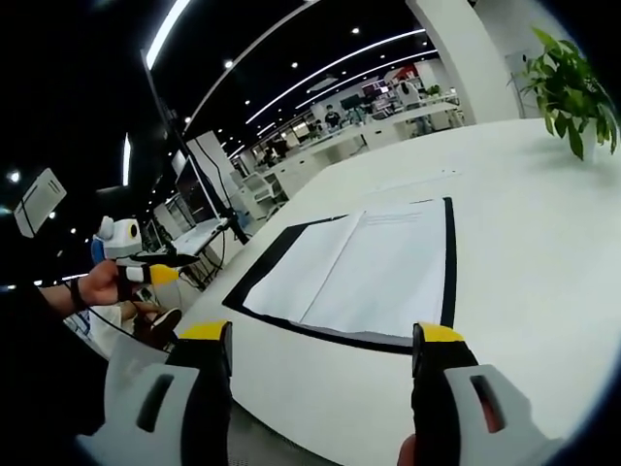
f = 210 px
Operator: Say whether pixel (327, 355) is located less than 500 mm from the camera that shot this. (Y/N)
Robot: Y
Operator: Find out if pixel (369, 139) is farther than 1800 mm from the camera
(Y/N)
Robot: Y
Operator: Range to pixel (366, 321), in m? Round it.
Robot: 0.22
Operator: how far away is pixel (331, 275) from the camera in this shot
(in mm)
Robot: 339
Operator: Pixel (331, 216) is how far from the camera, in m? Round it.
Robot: 0.56
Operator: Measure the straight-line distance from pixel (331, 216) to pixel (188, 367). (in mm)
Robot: 510
